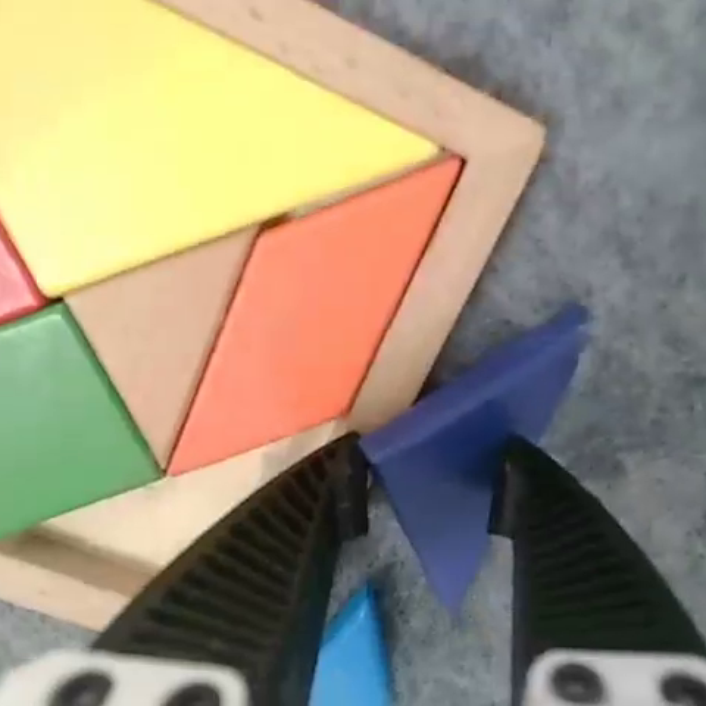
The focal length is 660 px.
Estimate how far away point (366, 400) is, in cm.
11.8
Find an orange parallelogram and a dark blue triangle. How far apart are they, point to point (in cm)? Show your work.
Orange parallelogram: at (318, 315), depth ≈ 11.3 cm
Dark blue triangle: at (465, 427), depth ≈ 11.4 cm
Difference in the image plane ≈ 3.2 cm
Depth difference = 11.4 - 11.3 = 0.1 cm
Straight-line distance = √(difference in the image plane² + depth difference²) = √(3.2² + 0.1²) = 3.2 cm
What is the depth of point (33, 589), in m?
0.125
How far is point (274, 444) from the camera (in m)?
0.127
